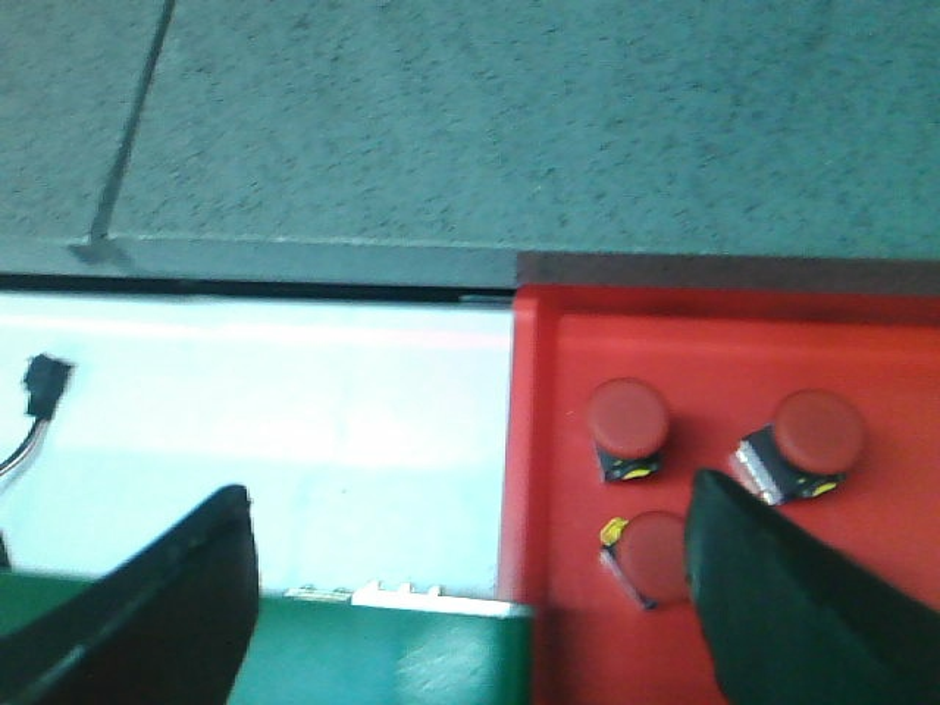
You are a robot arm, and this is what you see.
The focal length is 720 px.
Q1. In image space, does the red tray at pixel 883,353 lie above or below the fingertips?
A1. In the image, the red tray at pixel 883,353 is above the fingertips.

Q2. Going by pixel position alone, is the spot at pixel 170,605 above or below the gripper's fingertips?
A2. In the camera image, the spot at pixel 170,605 is below the gripper's fingertips.

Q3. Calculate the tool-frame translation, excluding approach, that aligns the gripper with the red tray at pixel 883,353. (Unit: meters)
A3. Move the gripper 0.223 meters to the right and 0.074 meters down.

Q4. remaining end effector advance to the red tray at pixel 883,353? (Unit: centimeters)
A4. 26.1 centimeters forward.

